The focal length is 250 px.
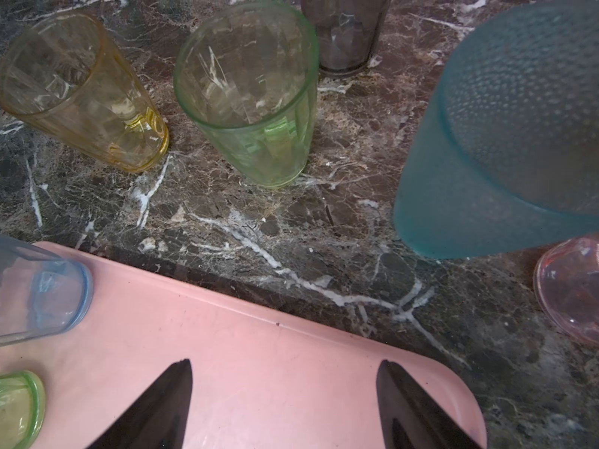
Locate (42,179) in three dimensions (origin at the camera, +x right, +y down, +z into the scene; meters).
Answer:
(-0.272, -0.044, 0.249)

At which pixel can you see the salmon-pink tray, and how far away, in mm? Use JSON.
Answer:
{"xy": [256, 341], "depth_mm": 181}

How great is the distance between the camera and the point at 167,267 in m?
0.208

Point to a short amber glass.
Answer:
(81, 89)

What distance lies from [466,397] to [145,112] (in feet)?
0.968

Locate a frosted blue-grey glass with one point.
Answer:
(529, 136)

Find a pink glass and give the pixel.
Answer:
[595,291]

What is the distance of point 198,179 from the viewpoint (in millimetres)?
228

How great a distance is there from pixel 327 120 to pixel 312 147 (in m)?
0.028

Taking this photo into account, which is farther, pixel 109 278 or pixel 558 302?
pixel 109 278

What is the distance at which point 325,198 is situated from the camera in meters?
0.211

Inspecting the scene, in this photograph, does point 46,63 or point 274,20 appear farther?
point 46,63

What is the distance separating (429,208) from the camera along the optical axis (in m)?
0.123

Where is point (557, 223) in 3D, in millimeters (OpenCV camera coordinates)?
(79, 0, 83)

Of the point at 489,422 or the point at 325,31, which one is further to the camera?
the point at 325,31

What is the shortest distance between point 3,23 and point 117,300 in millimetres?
437

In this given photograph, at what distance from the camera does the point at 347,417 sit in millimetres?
163

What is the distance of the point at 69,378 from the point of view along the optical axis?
0.187m

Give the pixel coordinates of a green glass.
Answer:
(252, 92)

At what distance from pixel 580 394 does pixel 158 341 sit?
27.9 centimetres

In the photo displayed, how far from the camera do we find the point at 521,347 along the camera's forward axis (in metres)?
0.169

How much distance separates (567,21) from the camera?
0.339 feet
